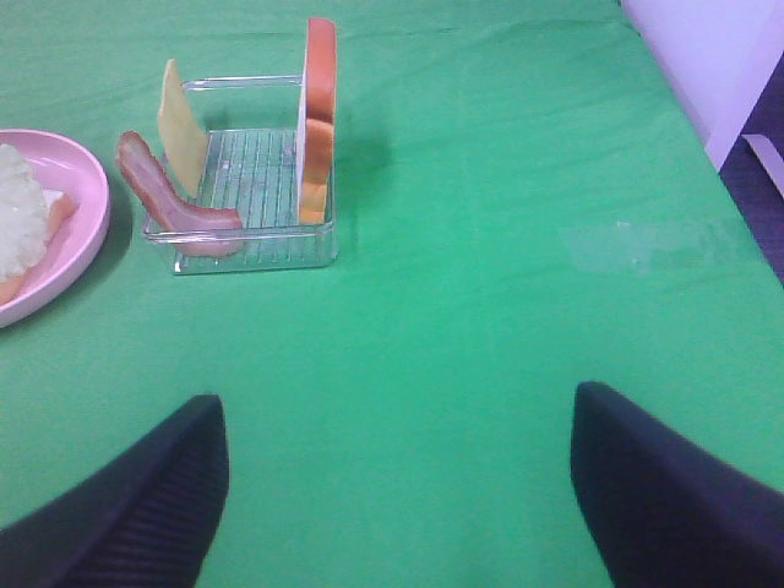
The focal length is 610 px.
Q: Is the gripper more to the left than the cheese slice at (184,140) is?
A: nope
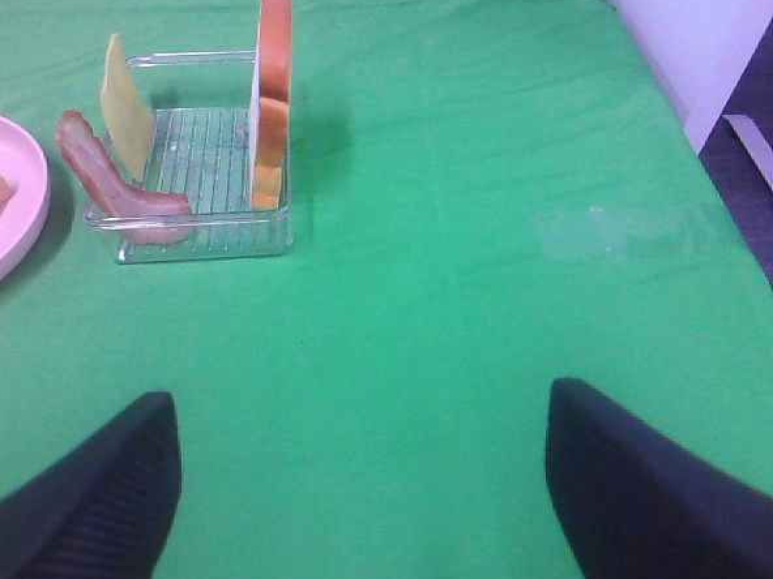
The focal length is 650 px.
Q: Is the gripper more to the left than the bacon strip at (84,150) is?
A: nope
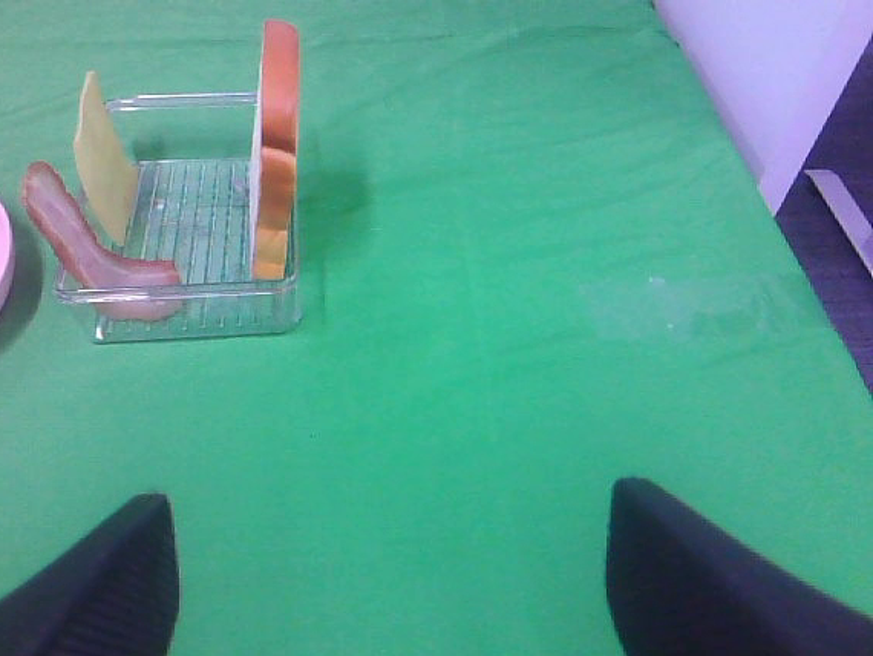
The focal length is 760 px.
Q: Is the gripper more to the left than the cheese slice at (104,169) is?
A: nope
